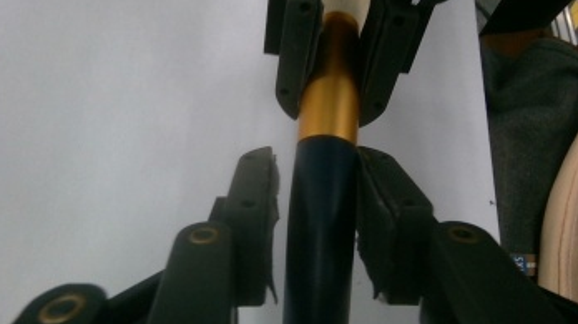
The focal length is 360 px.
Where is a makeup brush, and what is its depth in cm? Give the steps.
Pixel: (321, 208)
Opposite edges: (297, 157), (356, 161)
Apparent size = sqrt((356 - 297)**2 + (161 - 157)**2) = 59 px
True size ~ 1.4 cm
Distance from the camera = focal length * true size / apparent size = 360 * 1.4 / 59 = 8.5 cm
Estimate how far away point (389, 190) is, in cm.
7.7
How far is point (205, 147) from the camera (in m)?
0.158
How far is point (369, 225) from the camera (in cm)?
7.9
